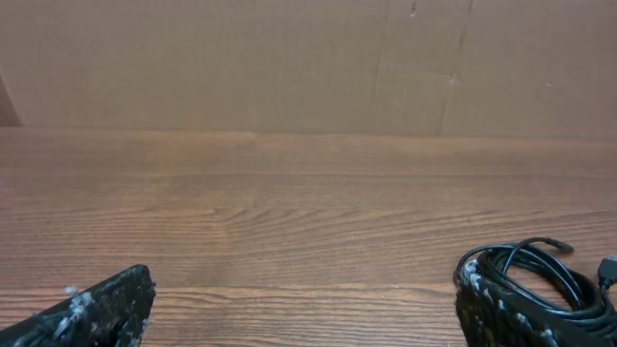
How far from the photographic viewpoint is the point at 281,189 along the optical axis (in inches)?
17.51

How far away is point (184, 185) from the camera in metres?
0.442

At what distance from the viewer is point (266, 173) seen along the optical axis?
0.481m

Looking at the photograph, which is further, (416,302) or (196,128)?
(196,128)

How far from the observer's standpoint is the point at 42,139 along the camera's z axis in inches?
21.84

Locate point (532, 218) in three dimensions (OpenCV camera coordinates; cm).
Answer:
(29.3, 5.8, 40.7)

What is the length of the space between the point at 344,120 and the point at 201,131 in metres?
0.281

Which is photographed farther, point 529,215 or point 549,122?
point 549,122

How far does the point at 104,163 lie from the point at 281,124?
1.008ft

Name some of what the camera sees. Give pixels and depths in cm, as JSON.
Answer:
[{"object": "brown cardboard wall", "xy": [288, 58], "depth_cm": 55.9}]

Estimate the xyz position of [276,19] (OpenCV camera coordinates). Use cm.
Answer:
(-5.7, -26.1, 52.8)

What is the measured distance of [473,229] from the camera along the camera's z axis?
1.256 feet

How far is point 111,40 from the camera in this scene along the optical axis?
0.531m

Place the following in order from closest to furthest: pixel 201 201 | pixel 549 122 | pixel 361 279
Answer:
pixel 361 279, pixel 201 201, pixel 549 122

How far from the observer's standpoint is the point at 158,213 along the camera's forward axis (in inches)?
15.20

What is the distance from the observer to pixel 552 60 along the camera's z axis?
58.5 centimetres

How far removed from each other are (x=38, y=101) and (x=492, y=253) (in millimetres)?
772

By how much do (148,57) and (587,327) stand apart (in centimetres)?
67.4
